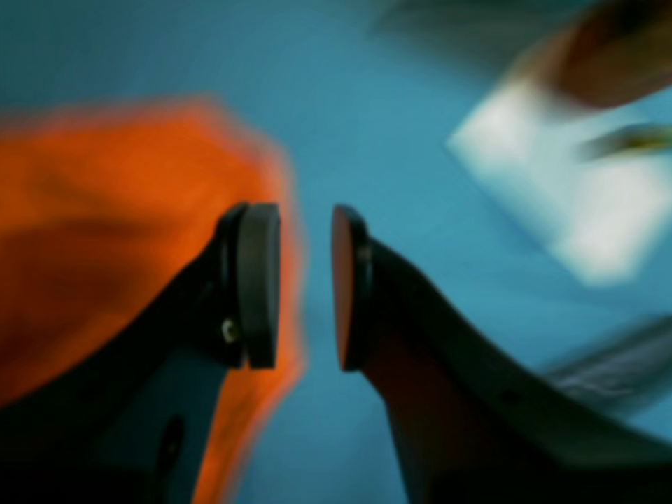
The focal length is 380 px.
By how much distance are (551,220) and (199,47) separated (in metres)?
0.235

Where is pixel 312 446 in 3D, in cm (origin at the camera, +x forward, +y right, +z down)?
(20.6, -1.3, 10.5)

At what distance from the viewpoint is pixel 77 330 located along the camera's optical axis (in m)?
0.172

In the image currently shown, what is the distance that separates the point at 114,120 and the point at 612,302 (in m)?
0.323

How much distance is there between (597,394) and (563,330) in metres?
0.047

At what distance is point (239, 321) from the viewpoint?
0.289 feet

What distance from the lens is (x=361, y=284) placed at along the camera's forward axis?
0.084 meters

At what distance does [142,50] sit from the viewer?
18.4 centimetres

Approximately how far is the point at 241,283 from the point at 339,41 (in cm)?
18.2

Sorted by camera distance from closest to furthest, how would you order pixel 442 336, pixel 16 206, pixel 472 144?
pixel 442 336 → pixel 16 206 → pixel 472 144

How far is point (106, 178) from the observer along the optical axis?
17.8cm

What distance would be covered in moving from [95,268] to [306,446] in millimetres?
142

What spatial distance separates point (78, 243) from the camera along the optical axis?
17.4cm

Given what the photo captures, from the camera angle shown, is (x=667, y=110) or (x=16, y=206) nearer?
(x=16, y=206)

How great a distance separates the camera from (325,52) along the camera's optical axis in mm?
213

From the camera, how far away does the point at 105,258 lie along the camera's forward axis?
177mm

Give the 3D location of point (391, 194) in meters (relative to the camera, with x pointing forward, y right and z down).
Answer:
(0.224, 0.031, -0.033)

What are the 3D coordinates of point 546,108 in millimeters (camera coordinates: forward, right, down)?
(259, 134, -92)

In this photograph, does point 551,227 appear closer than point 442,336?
No

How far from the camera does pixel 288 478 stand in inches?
7.92

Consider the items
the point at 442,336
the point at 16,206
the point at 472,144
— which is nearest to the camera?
the point at 442,336

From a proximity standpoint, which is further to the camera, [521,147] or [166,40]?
[521,147]

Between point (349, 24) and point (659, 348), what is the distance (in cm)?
29.7
